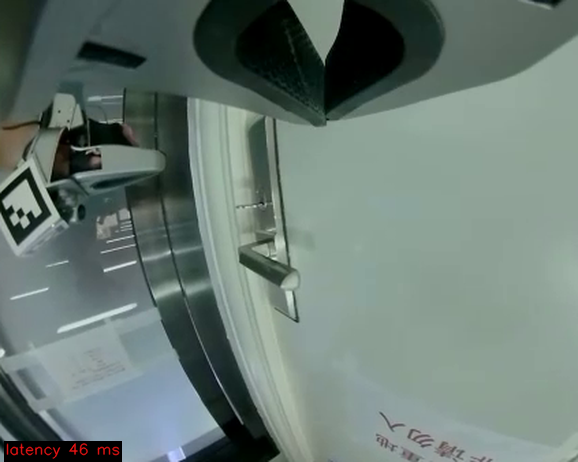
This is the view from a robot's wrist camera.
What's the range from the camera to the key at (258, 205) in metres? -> Estimated at 0.326 m.
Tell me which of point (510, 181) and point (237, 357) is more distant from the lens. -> Farther: point (237, 357)
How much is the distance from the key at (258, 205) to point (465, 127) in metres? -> I get 0.283 m.
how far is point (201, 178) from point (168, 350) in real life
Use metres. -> Best guess: 0.681 m.
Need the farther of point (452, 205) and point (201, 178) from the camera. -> Point (201, 178) is further.
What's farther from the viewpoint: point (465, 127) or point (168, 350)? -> Point (168, 350), I'd say.
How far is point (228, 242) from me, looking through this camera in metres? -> 0.383 m or so.
